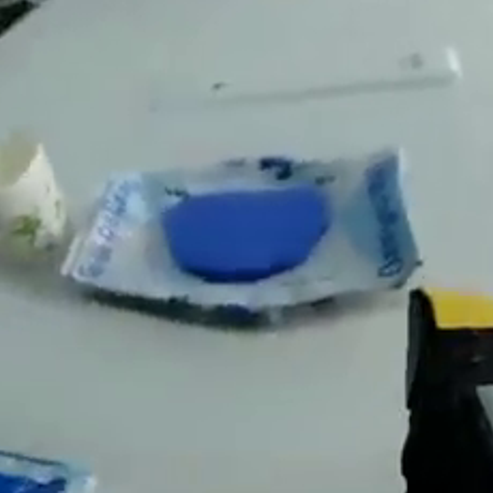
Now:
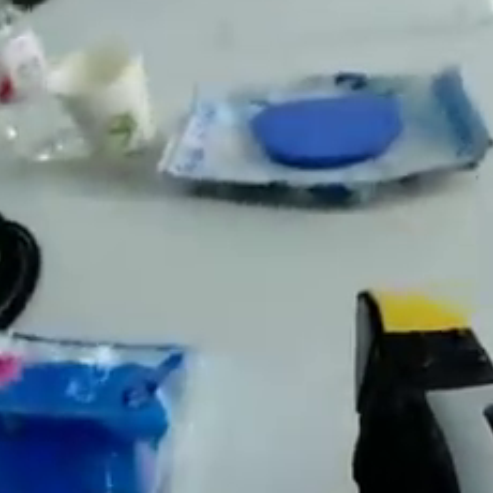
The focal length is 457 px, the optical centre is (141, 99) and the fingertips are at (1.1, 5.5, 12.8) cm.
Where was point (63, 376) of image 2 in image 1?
out of view
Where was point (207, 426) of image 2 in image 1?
out of view
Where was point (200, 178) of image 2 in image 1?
[102, 287]
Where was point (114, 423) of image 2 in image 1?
out of view
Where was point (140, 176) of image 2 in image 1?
[45, 277]
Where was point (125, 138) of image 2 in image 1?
[29, 238]
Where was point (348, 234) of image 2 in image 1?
[257, 357]
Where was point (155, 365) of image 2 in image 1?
[44, 483]
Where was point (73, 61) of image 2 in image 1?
out of view
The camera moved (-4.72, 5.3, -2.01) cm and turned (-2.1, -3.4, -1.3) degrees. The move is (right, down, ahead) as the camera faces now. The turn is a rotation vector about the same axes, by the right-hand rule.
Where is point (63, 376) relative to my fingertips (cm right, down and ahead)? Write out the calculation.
Same point in image 1: out of view, so can't triangulate
Estimated depth ≈ 19.4 cm
Right of the camera ≈ -3.9 cm
Down from the camera ≈ 13.8 cm
From the fingertips = (right, down, depth) - fingertips = (-3.9, 13.8, 19.4) - (1.1, 5.5, 12.8) = (-5.0, 8.3, 6.6) cm
Between the fingers? no
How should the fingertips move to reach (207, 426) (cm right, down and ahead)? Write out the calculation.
Same point in image 1: out of view, so can't triangulate
Estimated depth ≈ 15.7 cm
Right of the camera ≈ 2.8 cm
Down from the camera ≈ 14.0 cm
From the fingertips = (right, down, depth) - fingertips = (2.8, 14.0, 15.7) - (1.1, 5.5, 12.8) = (1.7, 8.5, 2.9) cm
Between the fingers? no
